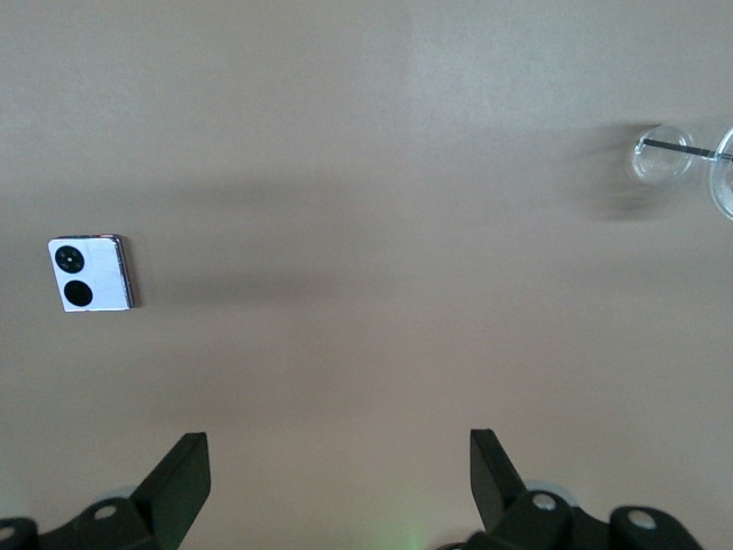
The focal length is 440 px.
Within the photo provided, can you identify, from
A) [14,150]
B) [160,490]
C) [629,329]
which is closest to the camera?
[160,490]

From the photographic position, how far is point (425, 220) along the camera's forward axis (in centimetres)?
48.6

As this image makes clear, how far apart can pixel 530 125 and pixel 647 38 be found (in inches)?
5.26

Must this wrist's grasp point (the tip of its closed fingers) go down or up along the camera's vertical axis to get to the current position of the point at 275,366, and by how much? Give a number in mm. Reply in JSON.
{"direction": "down", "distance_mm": 49}

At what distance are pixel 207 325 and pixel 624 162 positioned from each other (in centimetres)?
50.0

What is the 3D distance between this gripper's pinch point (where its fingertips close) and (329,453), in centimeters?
45.3

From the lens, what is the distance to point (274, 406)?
0.559m

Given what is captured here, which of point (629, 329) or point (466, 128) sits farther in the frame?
point (629, 329)

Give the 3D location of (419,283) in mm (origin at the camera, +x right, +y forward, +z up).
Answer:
(58, 509, -8)

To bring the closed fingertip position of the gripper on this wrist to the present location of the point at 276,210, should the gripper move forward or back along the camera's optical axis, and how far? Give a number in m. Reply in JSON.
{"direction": "forward", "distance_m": 0.318}

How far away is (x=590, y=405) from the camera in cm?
56.0

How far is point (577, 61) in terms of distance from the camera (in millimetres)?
437

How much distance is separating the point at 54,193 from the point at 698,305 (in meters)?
0.740

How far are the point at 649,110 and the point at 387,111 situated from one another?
0.270 metres

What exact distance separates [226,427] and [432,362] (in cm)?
27.8

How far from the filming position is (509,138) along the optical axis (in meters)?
0.460

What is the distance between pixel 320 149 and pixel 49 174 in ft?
0.953

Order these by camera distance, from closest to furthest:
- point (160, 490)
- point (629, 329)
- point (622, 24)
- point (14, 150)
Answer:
point (160, 490), point (622, 24), point (14, 150), point (629, 329)

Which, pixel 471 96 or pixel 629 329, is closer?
pixel 471 96

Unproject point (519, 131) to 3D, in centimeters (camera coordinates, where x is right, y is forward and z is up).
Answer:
(15.6, 45.8, 15.1)

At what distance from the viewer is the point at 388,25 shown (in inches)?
16.81

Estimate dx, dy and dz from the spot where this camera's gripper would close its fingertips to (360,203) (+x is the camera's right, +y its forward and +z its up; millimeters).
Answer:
(1, 316, 139)

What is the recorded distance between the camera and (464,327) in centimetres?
52.6

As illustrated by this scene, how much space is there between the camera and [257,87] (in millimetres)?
444

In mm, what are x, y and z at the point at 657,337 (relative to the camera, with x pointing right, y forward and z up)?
(349, 531, -73)

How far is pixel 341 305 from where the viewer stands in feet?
1.695

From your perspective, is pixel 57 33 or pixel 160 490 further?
pixel 57 33
